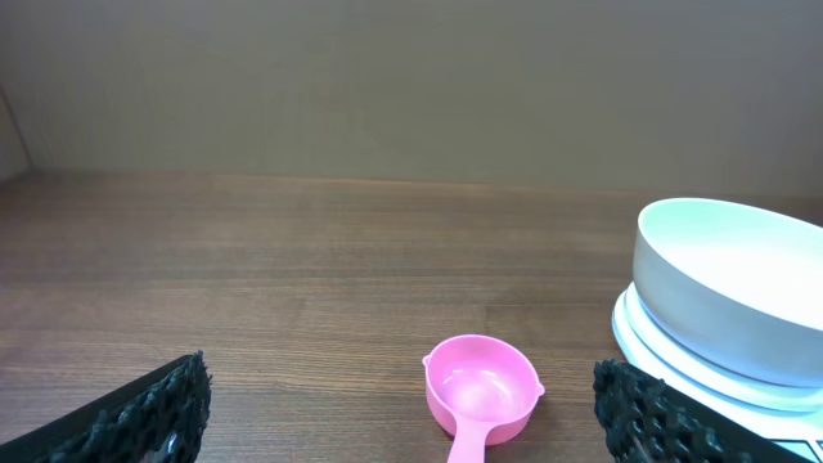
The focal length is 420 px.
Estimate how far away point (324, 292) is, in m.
0.386
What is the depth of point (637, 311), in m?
0.322
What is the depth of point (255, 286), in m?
0.390
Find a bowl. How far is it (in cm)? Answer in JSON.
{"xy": [727, 256], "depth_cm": 35.2}
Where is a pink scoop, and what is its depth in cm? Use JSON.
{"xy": [484, 387], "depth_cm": 29.4}
